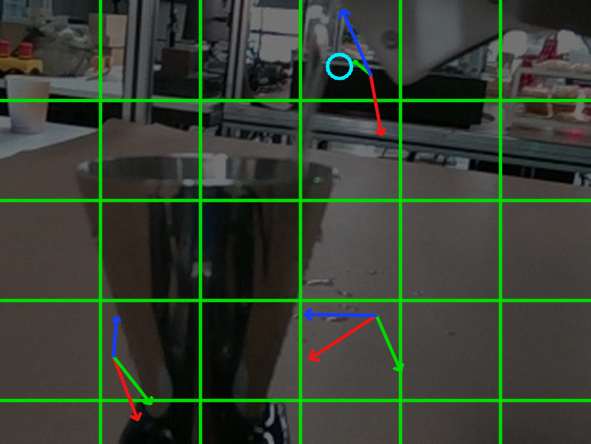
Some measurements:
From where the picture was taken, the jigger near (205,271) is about 107 millimetres away.
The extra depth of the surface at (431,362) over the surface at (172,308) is 351 millimetres.
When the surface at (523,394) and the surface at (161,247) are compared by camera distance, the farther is the surface at (523,394).
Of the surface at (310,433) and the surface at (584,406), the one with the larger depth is the surface at (584,406).
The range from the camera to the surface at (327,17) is 215 millimetres.
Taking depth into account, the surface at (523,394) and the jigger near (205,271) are 369 millimetres apart.
